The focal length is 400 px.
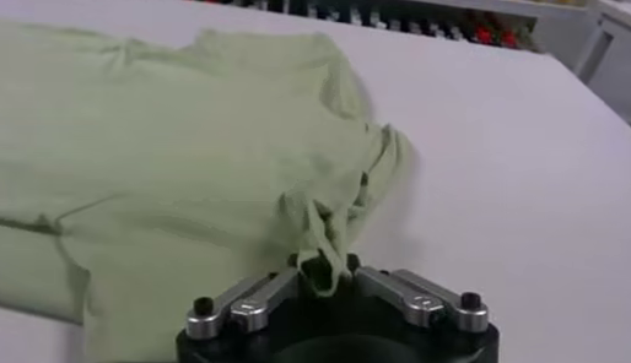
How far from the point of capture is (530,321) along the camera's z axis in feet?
0.765

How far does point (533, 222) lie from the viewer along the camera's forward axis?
0.981ft

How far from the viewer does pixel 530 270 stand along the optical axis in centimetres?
26.3

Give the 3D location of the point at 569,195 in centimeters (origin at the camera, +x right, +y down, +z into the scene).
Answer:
(21.1, 1.2, 33.3)

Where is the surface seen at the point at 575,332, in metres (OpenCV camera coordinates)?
(0.150, 0.087, 0.233)

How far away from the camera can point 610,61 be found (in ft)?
6.238

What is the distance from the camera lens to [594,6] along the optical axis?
1.181 metres

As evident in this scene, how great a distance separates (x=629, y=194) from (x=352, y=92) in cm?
26.2

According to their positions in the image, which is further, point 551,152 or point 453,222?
point 551,152

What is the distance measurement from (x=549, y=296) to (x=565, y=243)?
0.058 meters

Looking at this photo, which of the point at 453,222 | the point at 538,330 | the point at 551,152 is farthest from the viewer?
the point at 551,152

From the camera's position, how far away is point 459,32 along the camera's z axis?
1.276 metres

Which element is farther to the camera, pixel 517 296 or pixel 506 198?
pixel 506 198

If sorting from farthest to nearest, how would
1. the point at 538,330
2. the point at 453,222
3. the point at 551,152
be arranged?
the point at 551,152 > the point at 453,222 > the point at 538,330

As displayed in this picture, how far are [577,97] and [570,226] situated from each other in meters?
0.268

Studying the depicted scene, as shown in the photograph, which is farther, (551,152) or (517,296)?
(551,152)

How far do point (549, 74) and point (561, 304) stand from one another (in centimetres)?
40.1

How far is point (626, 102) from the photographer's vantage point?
2028 mm

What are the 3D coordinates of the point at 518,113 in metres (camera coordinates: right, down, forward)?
(0.220, -0.074, 0.432)

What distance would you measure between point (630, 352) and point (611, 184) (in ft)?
0.592

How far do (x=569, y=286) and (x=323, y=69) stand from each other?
0.987 feet

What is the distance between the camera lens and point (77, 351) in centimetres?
19.2

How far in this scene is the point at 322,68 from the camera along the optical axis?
43.6 cm
